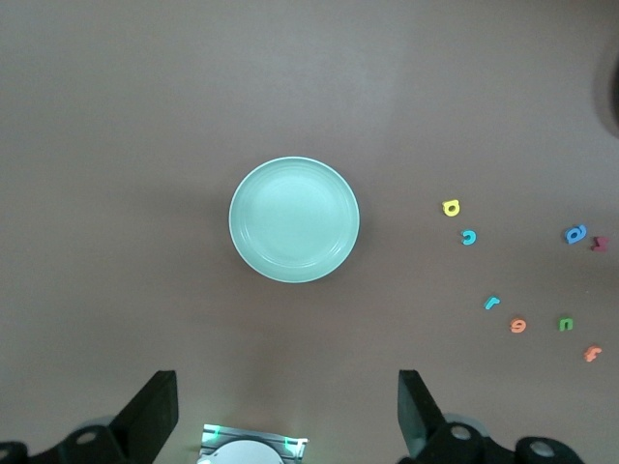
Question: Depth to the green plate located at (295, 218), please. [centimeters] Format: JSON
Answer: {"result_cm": 59.2}

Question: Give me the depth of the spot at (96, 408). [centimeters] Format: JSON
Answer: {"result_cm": 67.8}

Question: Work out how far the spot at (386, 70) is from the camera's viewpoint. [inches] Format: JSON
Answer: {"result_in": 21.3}

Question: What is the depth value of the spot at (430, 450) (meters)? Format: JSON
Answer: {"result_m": 0.098}

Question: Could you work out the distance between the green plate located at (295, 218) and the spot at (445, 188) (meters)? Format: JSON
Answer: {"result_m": 0.242}

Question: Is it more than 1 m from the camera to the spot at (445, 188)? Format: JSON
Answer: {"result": false}

